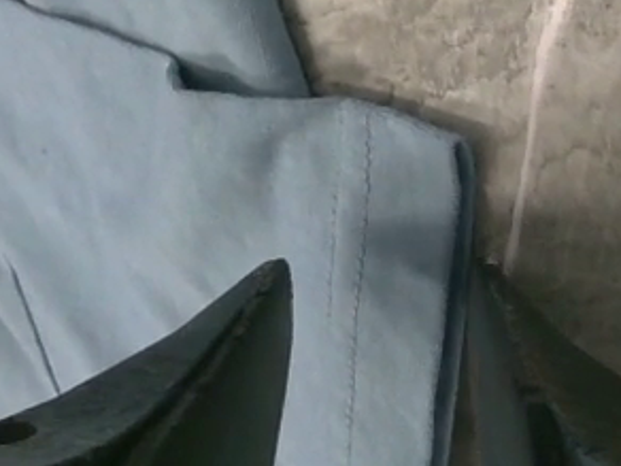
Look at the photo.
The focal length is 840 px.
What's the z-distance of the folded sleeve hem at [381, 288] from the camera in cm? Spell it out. sixteen centimetres
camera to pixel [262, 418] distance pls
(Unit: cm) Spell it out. twelve centimetres
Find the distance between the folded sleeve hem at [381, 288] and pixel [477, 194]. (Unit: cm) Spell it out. three centimetres
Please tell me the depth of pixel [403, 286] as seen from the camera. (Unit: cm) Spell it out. fifteen centimetres
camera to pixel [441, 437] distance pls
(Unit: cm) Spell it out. sixteen centimetres
